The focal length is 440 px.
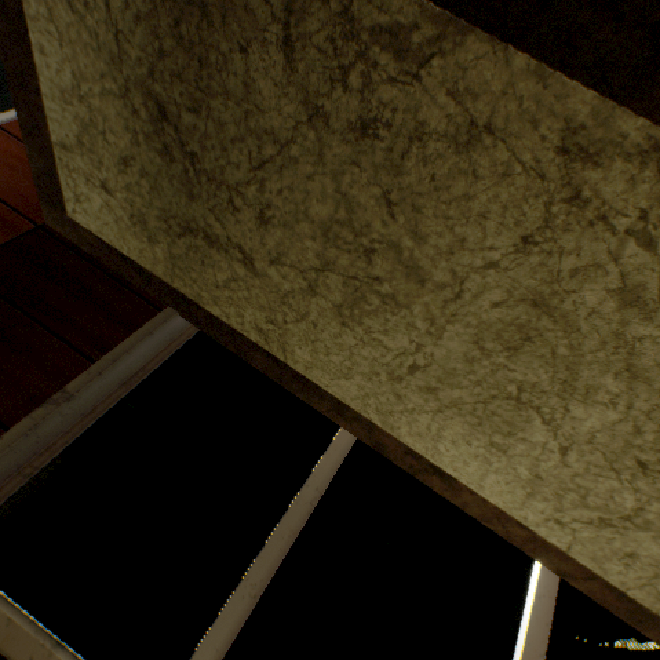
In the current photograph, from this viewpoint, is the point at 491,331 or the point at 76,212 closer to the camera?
the point at 491,331

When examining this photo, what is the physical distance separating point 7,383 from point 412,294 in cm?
198

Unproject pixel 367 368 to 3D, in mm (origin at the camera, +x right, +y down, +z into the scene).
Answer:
(176, 192, 2109)

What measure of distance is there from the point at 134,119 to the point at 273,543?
2037mm

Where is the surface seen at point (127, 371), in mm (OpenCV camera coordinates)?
(-1146, 240, 2445)

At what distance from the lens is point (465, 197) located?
142 cm

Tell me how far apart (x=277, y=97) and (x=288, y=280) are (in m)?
0.74

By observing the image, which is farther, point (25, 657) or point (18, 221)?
point (18, 221)

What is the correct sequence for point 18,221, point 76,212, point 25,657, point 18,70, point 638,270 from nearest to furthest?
1. point 638,270
2. point 25,657
3. point 18,70
4. point 76,212
5. point 18,221

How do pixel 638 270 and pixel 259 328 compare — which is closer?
pixel 638 270

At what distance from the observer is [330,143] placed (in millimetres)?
1541

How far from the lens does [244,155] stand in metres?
1.74

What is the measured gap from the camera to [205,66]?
5.26 ft

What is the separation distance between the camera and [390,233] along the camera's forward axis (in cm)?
162

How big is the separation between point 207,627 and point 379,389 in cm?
134

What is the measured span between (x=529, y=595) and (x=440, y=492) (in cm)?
75

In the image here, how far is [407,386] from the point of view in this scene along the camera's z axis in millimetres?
2047

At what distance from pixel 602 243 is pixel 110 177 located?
213 cm

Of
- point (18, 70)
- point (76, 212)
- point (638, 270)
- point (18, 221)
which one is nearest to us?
point (638, 270)

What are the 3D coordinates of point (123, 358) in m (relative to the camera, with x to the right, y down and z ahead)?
(-1.13, 0.16, 2.36)

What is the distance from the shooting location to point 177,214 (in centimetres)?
213

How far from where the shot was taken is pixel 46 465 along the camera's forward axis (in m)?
2.08

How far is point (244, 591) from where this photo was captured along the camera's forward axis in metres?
1.95
